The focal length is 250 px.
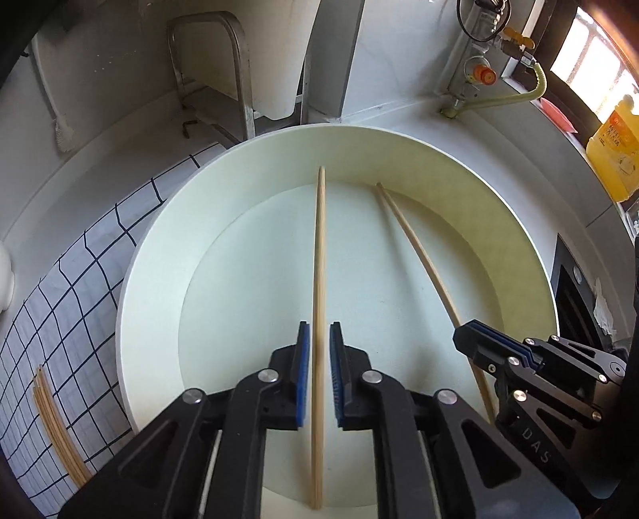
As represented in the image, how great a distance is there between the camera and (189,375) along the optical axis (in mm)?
134

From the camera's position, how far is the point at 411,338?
0.526 ft

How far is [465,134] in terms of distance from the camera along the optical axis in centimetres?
34.2

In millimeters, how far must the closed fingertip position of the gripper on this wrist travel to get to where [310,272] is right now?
53

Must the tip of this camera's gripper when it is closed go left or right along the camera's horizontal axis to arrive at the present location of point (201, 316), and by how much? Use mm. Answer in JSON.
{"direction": "left", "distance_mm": 79}

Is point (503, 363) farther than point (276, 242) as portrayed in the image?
No

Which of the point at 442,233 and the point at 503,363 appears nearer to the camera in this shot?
the point at 503,363

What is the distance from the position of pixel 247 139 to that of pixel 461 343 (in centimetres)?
25.2

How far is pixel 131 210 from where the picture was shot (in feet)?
0.576

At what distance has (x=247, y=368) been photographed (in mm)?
142

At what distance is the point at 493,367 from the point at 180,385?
0.609 feet

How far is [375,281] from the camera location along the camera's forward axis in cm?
17.5

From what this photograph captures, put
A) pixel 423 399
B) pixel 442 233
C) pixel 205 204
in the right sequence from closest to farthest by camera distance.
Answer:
pixel 423 399 < pixel 205 204 < pixel 442 233

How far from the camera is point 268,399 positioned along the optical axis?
2.83 inches

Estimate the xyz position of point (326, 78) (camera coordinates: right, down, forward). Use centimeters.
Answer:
(0.8, -19.6, 19.8)

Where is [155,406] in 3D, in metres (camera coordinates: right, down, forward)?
(-0.085, 0.072, 0.091)

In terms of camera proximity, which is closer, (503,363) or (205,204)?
(503,363)

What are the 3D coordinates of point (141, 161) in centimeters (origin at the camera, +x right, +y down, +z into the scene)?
(-23.7, -14.2, 24.1)

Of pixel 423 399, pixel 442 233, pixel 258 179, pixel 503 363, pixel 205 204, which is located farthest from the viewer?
pixel 442 233

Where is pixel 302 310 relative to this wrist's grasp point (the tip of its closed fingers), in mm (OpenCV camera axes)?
(-11, -7, 31)

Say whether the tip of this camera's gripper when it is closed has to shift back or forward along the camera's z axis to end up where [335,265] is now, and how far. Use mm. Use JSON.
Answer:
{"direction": "forward", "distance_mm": 46}

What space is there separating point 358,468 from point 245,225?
0.194m

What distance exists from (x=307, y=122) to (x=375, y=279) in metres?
0.202

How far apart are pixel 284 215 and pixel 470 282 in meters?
0.169

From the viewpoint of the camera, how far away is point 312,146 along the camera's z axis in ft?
0.562

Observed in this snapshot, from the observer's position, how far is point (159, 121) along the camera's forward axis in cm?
27.7

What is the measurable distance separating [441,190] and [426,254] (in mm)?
62
